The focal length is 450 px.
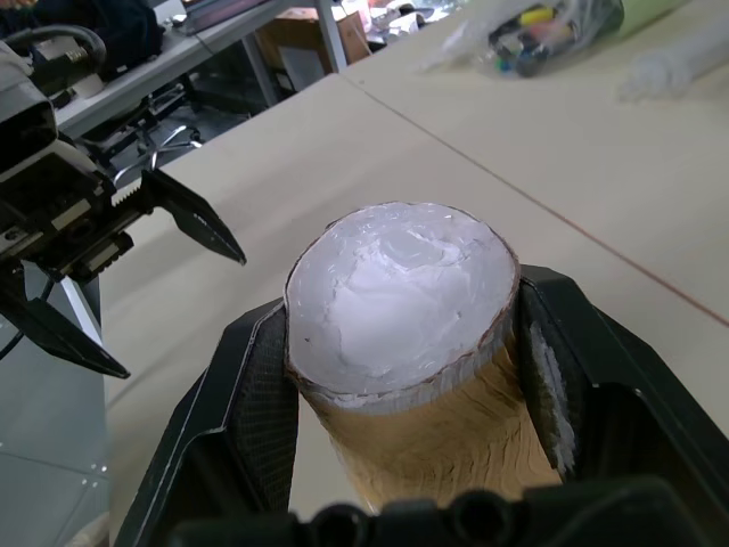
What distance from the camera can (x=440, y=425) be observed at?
8.3 centimetres

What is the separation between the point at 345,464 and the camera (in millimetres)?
102

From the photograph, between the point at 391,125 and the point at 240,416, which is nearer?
the point at 240,416

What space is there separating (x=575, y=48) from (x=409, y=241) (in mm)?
453

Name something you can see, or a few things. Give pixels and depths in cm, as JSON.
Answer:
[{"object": "cup", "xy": [399, 298], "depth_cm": 9.2}]

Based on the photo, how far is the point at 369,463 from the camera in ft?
0.30

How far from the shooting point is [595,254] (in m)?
0.31

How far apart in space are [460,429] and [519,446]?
1.8 cm

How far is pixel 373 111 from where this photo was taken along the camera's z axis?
0.56 m

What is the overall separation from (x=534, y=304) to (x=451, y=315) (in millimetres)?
15

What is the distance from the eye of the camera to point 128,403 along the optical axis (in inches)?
12.97

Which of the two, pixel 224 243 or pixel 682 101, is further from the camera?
pixel 682 101

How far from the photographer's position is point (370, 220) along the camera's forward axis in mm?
112

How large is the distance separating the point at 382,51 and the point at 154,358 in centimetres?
55.2

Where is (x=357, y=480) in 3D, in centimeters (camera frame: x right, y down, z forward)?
(0.0, 4.8, 10.3)

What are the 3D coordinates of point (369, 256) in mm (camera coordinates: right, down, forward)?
(3, -4, 103)

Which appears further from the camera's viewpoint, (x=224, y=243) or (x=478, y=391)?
(x=224, y=243)

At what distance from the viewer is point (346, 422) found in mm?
83
